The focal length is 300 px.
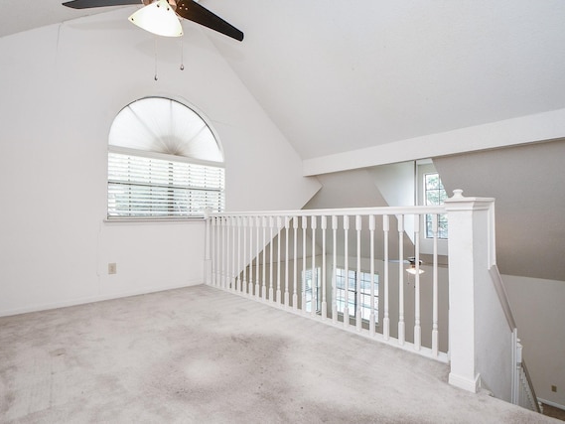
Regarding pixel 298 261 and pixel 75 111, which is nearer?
pixel 75 111

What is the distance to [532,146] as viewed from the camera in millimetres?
2954

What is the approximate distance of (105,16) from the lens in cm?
315

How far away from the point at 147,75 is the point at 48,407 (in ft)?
10.9

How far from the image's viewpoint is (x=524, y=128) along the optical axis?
2.85 meters

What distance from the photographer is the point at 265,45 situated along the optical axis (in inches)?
146

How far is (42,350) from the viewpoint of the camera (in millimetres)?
1937

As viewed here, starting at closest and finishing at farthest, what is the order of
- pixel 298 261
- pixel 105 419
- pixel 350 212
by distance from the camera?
pixel 105 419, pixel 350 212, pixel 298 261

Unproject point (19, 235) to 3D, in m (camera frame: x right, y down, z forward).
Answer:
(-2.37, 0.21, 2.66)

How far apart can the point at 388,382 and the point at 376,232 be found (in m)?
4.21

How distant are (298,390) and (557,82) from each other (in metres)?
3.11

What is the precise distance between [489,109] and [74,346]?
4026 millimetres

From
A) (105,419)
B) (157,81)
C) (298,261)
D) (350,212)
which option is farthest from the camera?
(298,261)

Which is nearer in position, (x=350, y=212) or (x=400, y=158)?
(x=350, y=212)

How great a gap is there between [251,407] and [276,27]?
3.65m

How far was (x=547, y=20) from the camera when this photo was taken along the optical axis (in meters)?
2.23

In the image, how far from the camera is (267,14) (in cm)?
336

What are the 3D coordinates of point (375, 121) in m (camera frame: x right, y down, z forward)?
(1.17, -1.13, 3.75)

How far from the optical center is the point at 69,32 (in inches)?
115

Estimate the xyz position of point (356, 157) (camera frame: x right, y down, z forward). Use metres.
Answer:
(1.07, -0.79, 4.33)

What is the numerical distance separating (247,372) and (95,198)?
246 centimetres

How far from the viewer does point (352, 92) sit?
3596mm

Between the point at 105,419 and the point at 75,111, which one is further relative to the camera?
the point at 75,111
